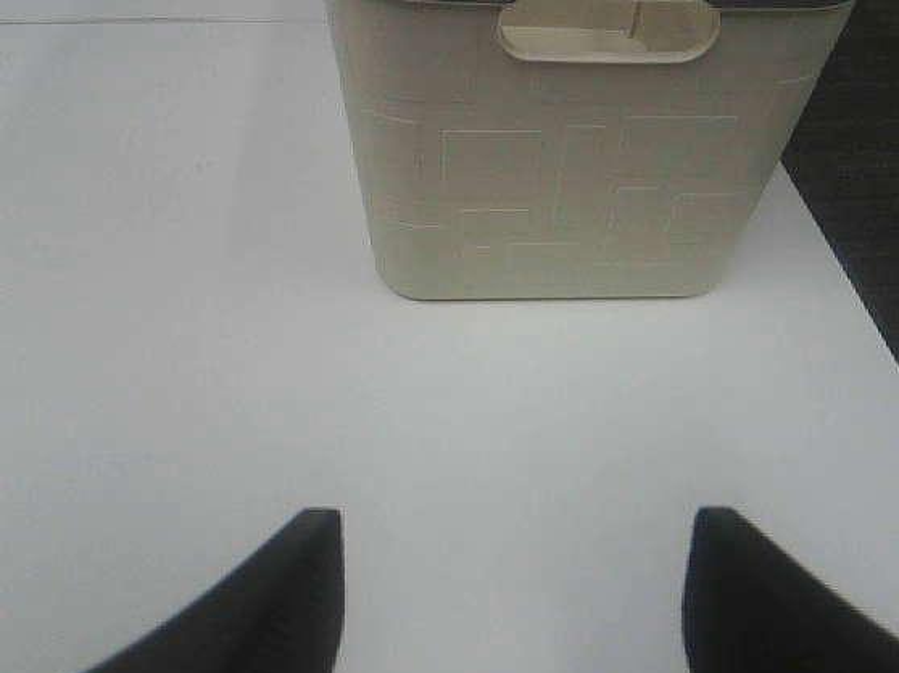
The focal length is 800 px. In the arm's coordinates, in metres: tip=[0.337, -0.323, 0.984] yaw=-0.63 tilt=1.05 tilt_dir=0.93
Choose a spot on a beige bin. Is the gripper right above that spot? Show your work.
Beige bin: pixel (588, 153)
Where the gripper would land: below the image
Gap right in the image ≈ 0.039 m
Gap up in the image ≈ 0.235 m
Image right, in the arm's axes = (cos(yaw), sin(yaw)) = (cos(-0.63), sin(-0.63)) = (0.808, -0.589)
Image up, in the arm's axes = (-sin(yaw), cos(yaw)) = (0.589, 0.808)
Move = gap right × image right + gap up × image up = 0.039 × (0.808, -0.589) + 0.235 × (0.589, 0.808) = (0.170, 0.167) m
New position = tip + move = (0.337, -0.323) + (0.170, 0.167) = (0.507, -0.156) m
Distance to move = √(0.170² + 0.167²) = 0.238 m
Lined up (within 0.02 m)? 0.238 ≥ 0.02, so no
